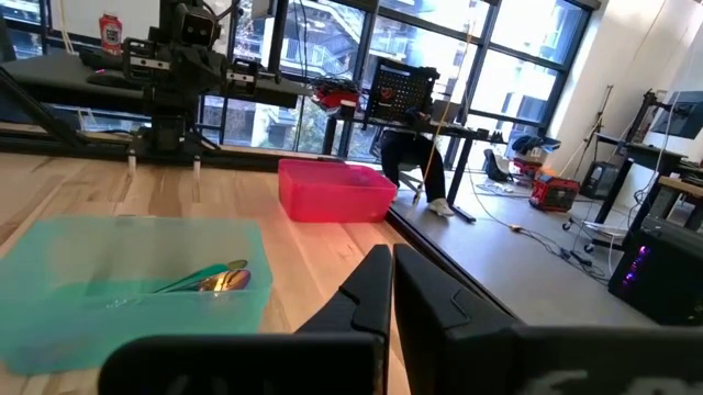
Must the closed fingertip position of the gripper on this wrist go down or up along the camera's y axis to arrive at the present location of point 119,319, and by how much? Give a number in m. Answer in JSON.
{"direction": "down", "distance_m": 0.067}

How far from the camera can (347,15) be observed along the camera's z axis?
3.479 m

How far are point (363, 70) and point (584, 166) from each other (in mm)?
3527

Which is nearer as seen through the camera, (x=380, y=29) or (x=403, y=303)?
(x=403, y=303)

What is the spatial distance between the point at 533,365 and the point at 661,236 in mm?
2973

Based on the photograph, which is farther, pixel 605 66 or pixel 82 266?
pixel 605 66

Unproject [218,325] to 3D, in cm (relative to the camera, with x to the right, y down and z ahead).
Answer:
(-11.0, 10.1, 27.9)

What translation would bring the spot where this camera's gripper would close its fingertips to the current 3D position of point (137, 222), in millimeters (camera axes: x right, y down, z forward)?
(-222, 5, 229)

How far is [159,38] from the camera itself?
0.561m

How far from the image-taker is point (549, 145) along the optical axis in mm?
4824

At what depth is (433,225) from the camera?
9.838 feet

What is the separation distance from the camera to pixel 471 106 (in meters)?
4.379

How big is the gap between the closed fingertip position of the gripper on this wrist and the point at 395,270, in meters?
0.022

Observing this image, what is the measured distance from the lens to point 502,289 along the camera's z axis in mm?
2237

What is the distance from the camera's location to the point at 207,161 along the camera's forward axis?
2.301 ft

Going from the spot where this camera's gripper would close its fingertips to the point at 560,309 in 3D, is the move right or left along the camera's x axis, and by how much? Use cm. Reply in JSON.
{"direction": "right", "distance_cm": 121.9}

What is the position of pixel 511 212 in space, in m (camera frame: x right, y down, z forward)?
(1.623, 0.159, 3.754)

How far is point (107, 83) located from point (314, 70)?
2.848 m

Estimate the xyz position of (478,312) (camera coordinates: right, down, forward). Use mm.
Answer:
(22, 21, 64)

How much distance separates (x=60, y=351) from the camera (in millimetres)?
243

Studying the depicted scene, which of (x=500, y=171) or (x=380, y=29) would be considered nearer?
(x=380, y=29)

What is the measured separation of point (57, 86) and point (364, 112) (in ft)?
6.164

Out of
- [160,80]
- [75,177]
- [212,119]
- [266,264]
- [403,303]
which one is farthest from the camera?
[212,119]

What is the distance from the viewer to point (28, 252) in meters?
0.275

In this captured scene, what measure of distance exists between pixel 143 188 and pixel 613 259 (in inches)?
135.63

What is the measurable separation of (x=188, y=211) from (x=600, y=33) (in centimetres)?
544.2

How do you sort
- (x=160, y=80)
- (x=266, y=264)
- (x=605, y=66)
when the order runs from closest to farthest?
(x=266, y=264) < (x=160, y=80) < (x=605, y=66)
